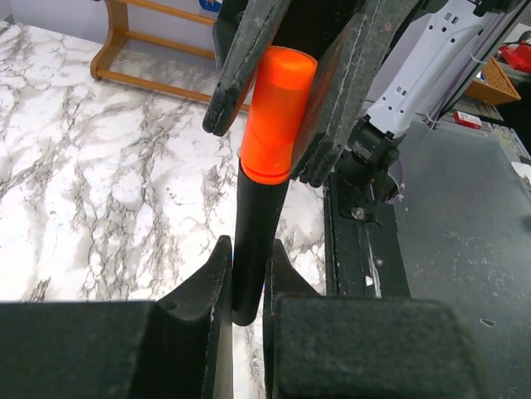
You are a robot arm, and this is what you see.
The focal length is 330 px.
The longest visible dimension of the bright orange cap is 36 mm.
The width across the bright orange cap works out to 14 mm.
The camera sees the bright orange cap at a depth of 82 mm.
